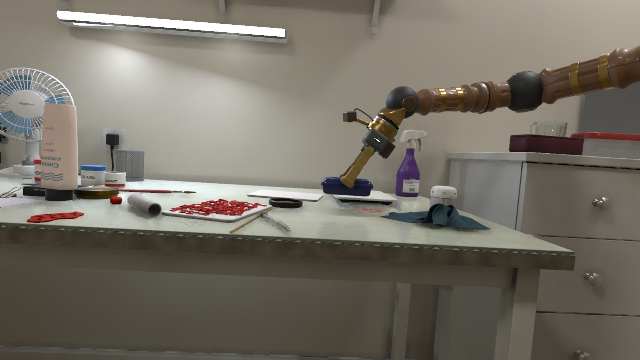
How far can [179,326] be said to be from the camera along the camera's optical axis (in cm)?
127.8

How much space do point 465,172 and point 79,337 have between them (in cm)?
149.9

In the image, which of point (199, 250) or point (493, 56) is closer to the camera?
point (199, 250)

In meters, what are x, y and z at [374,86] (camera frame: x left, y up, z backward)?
(-0.197, 0.337, -1.243)

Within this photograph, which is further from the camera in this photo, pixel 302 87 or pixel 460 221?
pixel 302 87

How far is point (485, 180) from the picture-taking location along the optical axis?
3.356ft

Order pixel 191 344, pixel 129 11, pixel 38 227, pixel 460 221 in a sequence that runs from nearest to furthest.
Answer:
pixel 38 227 → pixel 460 221 → pixel 129 11 → pixel 191 344

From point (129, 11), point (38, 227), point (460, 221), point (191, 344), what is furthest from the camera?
point (191, 344)

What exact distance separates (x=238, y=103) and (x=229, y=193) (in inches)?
16.36

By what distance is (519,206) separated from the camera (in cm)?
85.8

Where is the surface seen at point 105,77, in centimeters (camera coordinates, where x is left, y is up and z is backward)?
(74.7, 35.7, -120.0)

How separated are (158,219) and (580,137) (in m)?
1.066

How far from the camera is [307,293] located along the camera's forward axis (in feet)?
4.232

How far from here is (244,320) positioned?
1287 millimetres

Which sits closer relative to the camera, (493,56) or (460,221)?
(460,221)

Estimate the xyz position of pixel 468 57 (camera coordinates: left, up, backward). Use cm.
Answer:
(-53.9, 44.4, -125.0)

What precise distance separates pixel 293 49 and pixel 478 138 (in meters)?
0.749

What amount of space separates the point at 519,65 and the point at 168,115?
1.280 m

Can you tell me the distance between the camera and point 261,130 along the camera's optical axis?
4.059 ft

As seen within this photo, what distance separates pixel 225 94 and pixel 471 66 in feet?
2.931

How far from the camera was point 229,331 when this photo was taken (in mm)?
1288

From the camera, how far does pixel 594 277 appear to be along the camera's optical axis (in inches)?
32.86

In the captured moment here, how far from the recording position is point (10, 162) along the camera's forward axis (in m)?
1.207
